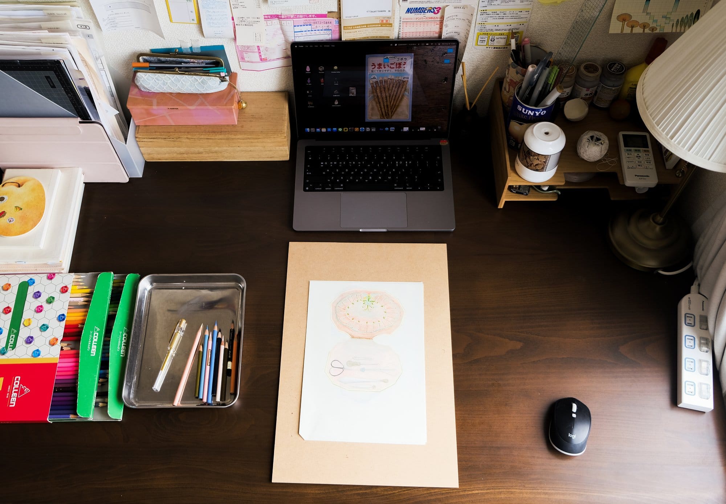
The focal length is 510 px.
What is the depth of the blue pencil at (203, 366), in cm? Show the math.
Edges: (207, 326), (199, 398)
True span parallel to the image plane ≈ 12.8 cm
Span in pixels = √((207 − 199)² + (398 − 326)²) = 72 px
Depth = focal length × true span ÷ span in pixels = 510 × 12.8 ÷ 72 = 90.7 cm
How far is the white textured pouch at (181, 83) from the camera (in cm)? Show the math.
Edges: (134, 80), (227, 85)
True span parallel to the image plane ≈ 18.6 cm
Span in pixels = √((227 − 134)² + (85 − 80)²) = 93 px
Depth = focal length × true span ÷ span in pixels = 510 × 18.6 ÷ 93 = 102.0 cm
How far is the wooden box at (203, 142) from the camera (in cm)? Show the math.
Edges: (136, 127), (290, 126)
True span parallel to the image plane ≈ 32.6 cm
Span in pixels = √((290 − 136)² + (127 − 126)²) = 154 px
Depth = focal length × true span ÷ span in pixels = 510 × 32.6 ÷ 154 = 108.0 cm
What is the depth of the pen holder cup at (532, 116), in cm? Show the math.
Edges: (508, 146), (554, 101)
True span parallel to the image plane ≈ 12.4 cm
Span in pixels = √((554 − 508)² + (146 − 101)²) = 64 px
Depth = focal length × true span ÷ span in pixels = 510 × 12.4 ÷ 64 = 98.8 cm
